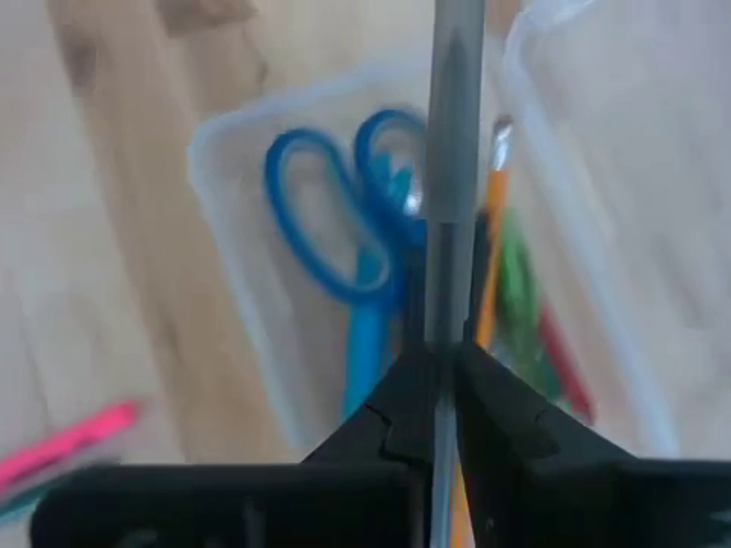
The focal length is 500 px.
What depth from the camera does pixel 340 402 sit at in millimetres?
206

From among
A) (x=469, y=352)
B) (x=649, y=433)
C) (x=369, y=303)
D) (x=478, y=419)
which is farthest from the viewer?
(x=649, y=433)

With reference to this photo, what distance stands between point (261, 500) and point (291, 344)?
174 millimetres

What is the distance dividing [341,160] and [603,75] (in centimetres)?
13.4

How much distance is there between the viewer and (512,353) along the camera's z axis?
19.7cm

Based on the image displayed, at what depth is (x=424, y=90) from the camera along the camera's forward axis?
22.1 centimetres

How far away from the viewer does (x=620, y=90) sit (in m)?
0.226

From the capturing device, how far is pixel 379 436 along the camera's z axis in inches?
2.57

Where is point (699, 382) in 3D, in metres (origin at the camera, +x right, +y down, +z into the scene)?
(0.151, 0.049, 0.215)

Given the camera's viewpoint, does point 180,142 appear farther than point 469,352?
Yes

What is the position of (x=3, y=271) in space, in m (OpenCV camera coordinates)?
(-0.145, -0.001, 0.205)

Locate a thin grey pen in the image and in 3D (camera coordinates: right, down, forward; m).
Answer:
[454,152], at (0.018, -0.024, 0.098)

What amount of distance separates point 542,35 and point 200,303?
0.195m

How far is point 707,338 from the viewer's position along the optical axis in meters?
0.217

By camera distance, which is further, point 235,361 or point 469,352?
point 235,361

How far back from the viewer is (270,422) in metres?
0.204

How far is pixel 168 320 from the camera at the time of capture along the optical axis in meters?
0.206

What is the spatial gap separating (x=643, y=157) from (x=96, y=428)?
261 millimetres
